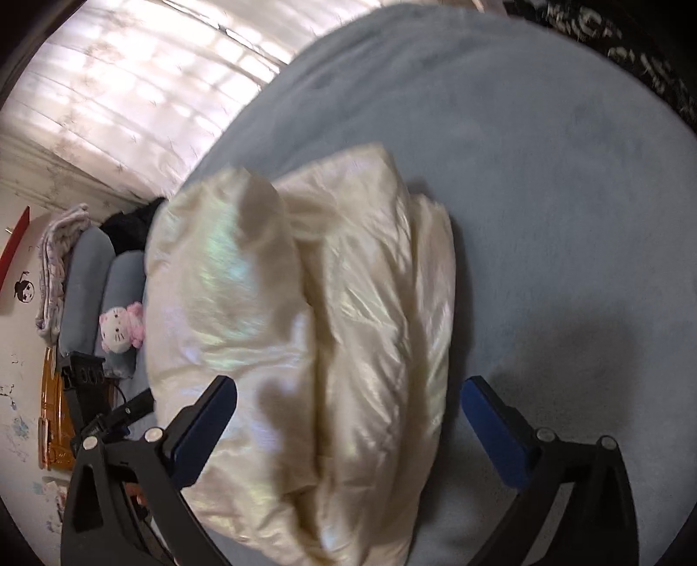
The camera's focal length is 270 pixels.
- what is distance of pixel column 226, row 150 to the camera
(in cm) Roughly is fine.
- About 67 cm.
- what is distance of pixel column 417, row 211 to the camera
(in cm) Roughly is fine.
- About 15 cm.
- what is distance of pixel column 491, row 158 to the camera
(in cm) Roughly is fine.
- About 16 cm.
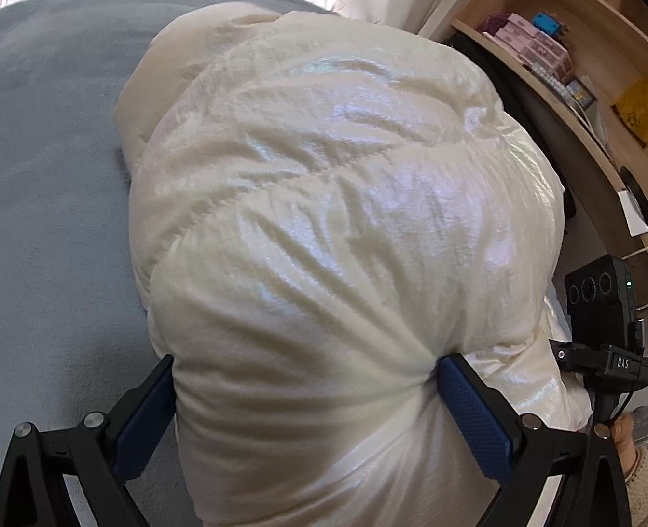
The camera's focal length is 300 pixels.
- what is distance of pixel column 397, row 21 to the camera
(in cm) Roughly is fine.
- About 82 cm.
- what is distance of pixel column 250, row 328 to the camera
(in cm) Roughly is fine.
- About 8 cm.
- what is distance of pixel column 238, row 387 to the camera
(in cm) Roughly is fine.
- About 8 cm.
